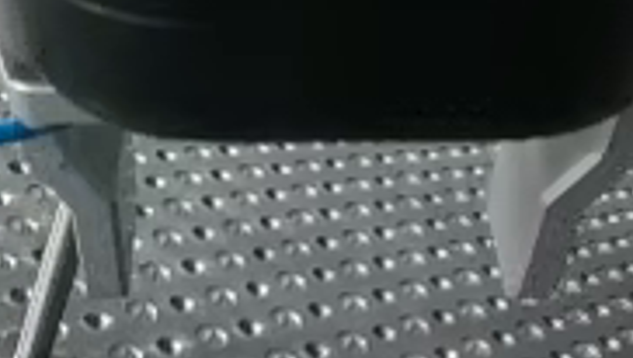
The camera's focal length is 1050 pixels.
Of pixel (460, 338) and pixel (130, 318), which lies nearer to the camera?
pixel (130, 318)
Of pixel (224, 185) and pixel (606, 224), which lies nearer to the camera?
pixel (224, 185)
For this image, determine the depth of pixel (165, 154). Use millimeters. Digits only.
362
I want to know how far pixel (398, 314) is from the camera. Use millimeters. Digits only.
328
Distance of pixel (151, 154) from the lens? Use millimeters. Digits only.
355
